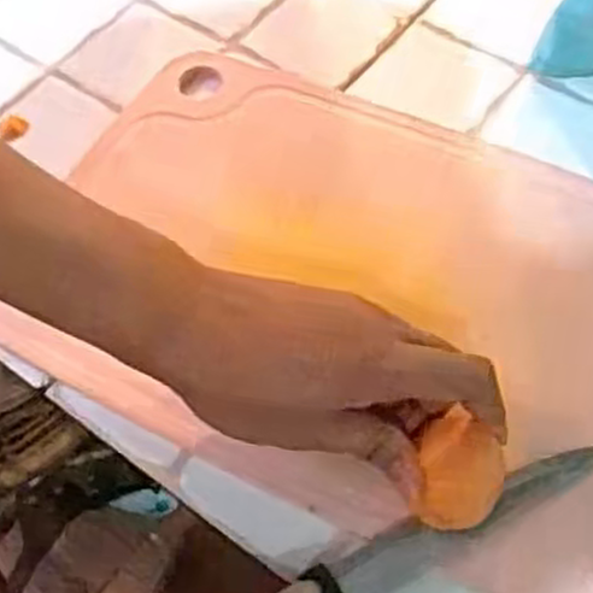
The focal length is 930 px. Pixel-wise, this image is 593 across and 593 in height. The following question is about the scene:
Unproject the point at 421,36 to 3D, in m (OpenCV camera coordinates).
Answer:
(0.079, -0.164, 0.591)

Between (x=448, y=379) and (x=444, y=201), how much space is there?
0.151m

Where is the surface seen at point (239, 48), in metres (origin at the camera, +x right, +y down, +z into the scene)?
(-0.036, -0.157, 0.590)

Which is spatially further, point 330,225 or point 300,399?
point 330,225

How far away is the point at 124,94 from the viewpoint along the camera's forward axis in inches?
22.48

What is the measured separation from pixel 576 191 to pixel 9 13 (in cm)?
38.7

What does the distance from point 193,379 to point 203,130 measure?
0.209 meters

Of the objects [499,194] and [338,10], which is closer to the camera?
[499,194]

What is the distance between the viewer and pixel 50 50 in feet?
1.961

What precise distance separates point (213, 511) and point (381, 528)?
3.08 inches

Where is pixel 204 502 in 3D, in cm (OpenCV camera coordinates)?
(-4.3, 9.6, 43.4)

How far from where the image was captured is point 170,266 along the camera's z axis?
375 millimetres

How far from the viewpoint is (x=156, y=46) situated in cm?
59.5

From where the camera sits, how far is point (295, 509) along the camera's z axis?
426 millimetres

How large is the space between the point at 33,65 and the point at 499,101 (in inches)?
11.61

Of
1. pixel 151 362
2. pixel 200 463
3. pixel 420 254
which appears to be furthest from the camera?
pixel 420 254

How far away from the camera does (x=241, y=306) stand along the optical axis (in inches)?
14.98

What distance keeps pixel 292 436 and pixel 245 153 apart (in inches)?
7.90

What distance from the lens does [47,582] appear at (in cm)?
129.2

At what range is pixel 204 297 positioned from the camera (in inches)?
14.86

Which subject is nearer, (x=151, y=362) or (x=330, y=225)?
(x=151, y=362)

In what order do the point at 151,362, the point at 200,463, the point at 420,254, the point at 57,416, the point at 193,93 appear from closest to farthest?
the point at 151,362, the point at 200,463, the point at 420,254, the point at 193,93, the point at 57,416

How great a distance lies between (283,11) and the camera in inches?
24.00
